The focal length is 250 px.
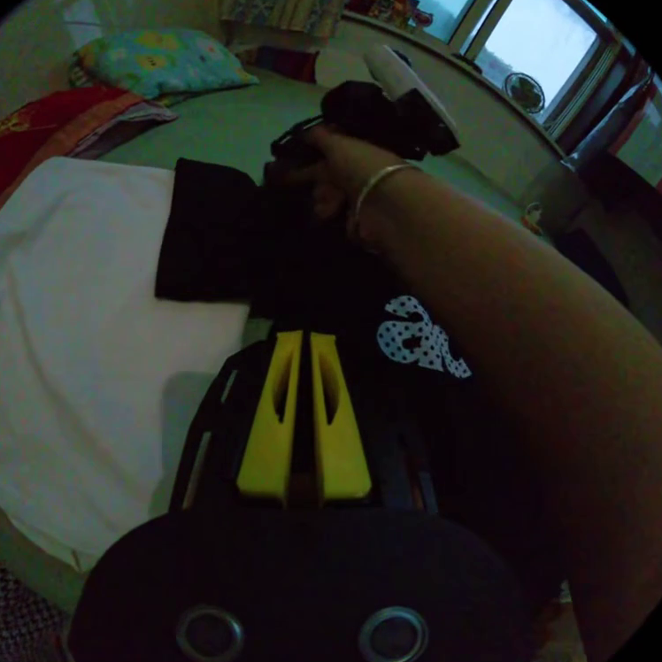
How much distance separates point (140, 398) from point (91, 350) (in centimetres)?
6.5

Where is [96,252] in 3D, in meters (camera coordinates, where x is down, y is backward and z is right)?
(-0.087, -0.179, -0.238)

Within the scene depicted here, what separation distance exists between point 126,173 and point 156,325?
23.6cm

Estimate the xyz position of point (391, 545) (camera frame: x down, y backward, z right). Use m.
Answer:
(0.046, -0.041, 0.015)

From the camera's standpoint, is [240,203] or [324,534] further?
[240,203]

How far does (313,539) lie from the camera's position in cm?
4.2

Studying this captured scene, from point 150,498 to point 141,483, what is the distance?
0.049ft

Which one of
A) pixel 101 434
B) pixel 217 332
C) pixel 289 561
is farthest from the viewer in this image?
pixel 217 332

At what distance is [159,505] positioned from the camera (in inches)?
5.49

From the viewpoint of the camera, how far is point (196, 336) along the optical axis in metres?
0.213

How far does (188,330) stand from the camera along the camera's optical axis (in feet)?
0.690

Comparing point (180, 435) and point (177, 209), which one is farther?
point (177, 209)

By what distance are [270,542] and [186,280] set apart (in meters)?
0.239

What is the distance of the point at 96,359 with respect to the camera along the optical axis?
15.3 cm

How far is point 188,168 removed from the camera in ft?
0.869

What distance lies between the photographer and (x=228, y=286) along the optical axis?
0.787 ft

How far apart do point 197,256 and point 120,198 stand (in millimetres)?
142

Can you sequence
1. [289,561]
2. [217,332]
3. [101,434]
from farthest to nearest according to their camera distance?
[217,332] > [101,434] > [289,561]

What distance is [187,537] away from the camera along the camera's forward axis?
0.037 meters

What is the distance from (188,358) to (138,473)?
0.111 meters

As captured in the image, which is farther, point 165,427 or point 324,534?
point 165,427

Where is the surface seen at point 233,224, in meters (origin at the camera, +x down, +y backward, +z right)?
(-0.126, -0.263, -0.111)

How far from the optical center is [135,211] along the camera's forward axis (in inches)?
8.49
